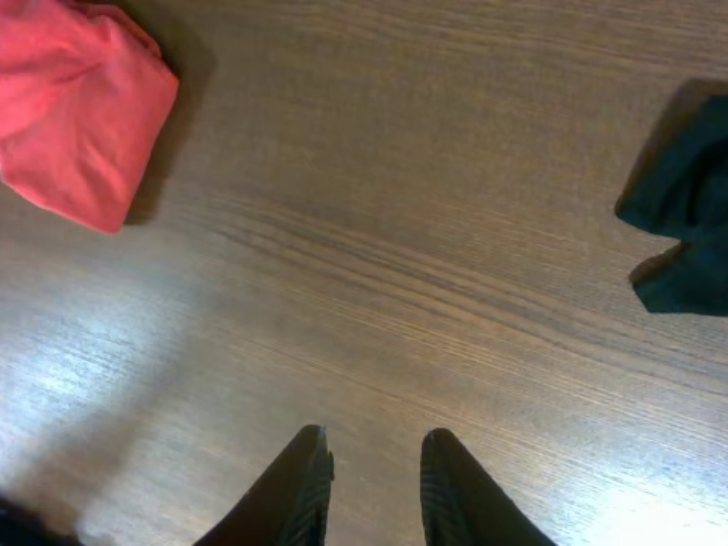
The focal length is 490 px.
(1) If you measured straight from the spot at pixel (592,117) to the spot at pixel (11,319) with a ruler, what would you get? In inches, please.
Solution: about 20 in
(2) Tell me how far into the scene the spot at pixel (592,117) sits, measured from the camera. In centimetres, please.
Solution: about 30 cm
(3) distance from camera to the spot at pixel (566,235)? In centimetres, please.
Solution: about 31 cm
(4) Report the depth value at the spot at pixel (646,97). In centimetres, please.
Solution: about 29 cm
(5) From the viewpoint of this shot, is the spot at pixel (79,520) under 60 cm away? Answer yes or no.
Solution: yes
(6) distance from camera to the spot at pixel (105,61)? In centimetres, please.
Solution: about 36 cm
